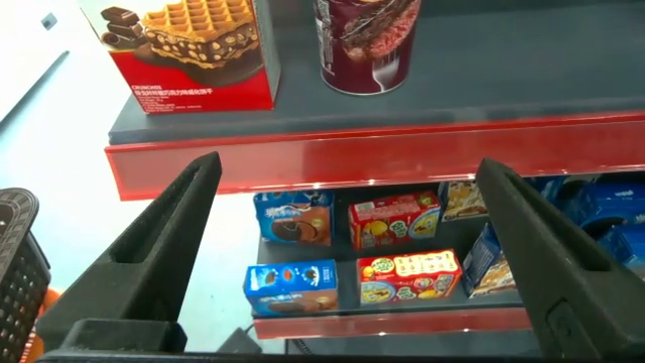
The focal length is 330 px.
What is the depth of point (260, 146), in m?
0.21
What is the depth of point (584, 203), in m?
0.49
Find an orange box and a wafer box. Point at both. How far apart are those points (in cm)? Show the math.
Orange box: pixel (399, 277), depth: about 46.0 cm
Wafer box: pixel (191, 46), depth: about 18.3 cm
Difference across the image: about 27.4 cm
Depth difference = 46.0 - 18.3 = 27.7 cm
Distance = sqrt(difference across the image^2 + depth difference^2) = sqrt(27.4^2 + 27.7^2) = 39.0 cm
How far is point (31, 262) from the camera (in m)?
0.26
